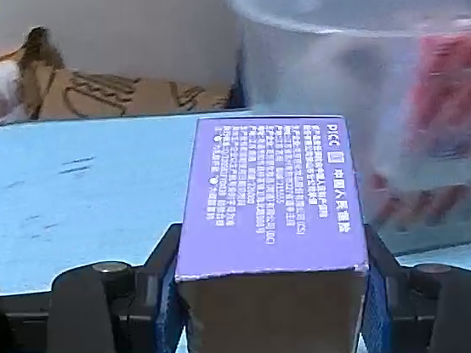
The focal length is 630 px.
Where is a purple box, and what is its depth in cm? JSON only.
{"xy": [271, 269], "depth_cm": 11.5}
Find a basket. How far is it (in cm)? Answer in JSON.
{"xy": [470, 54], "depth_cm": 23.7}
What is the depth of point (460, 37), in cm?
23.2
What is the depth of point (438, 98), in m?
0.246
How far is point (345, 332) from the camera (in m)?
0.123
